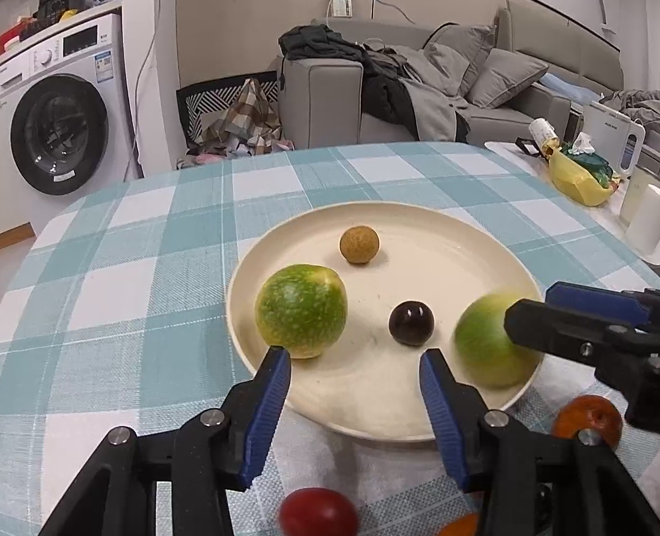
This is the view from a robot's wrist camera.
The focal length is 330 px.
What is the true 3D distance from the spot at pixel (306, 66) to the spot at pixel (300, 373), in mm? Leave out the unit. 1011
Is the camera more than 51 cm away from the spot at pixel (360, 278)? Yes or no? No.
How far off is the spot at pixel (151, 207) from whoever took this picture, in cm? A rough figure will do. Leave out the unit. 33
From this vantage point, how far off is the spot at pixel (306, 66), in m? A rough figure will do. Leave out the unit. 0.90
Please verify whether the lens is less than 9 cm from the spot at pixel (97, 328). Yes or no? No.
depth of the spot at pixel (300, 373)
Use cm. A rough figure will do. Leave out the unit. 17
